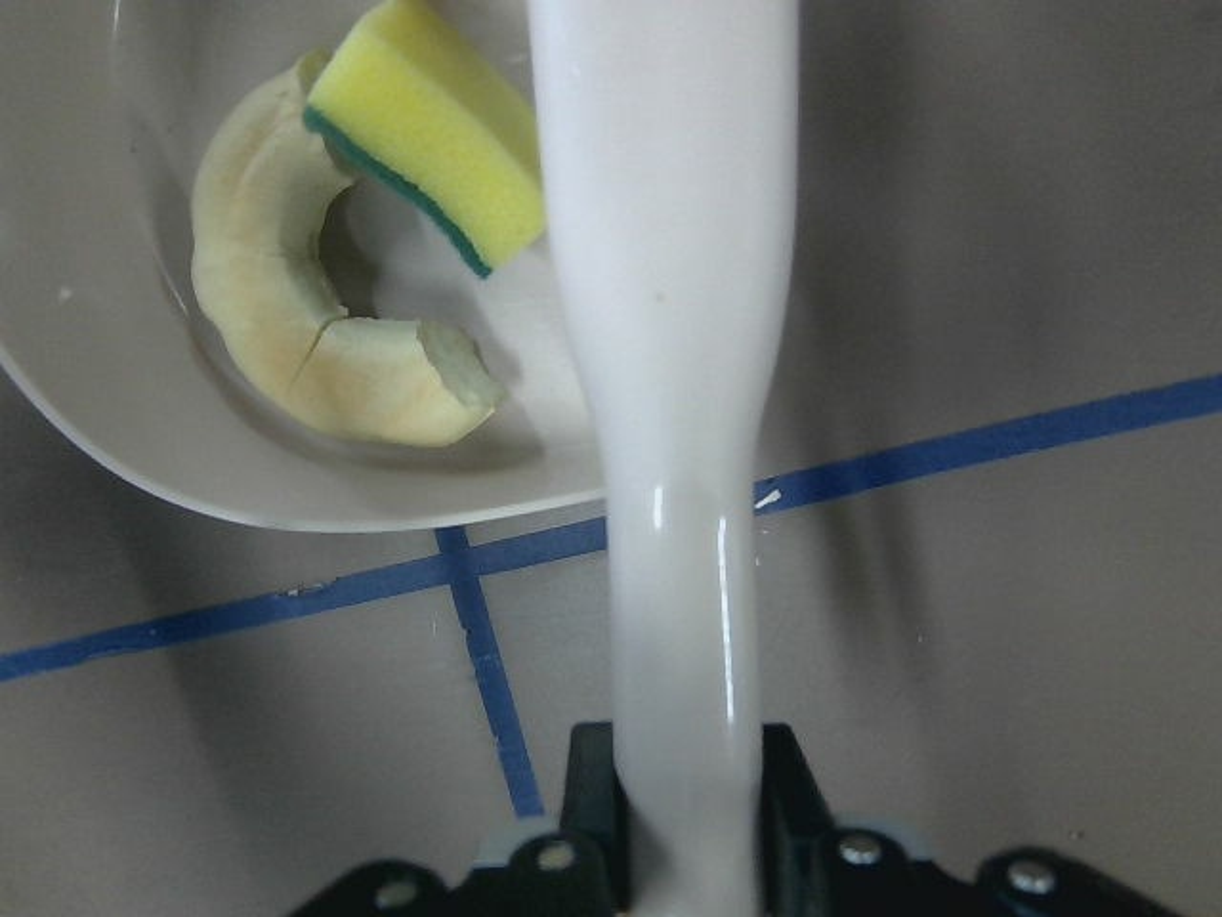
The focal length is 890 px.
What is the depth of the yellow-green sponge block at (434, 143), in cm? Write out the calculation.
Actual span ≈ 3.6 cm
Opposite edges: (396, 188), (496, 72)
Apparent span = √((496 - 396)² + (188 - 72)²) = 153 px
Depth = focal length · actual span / apparent span = 890 · 3.6 / 153 = 20.9 cm
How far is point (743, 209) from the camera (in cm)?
14.2
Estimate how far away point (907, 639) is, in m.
0.256
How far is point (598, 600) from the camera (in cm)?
27.0
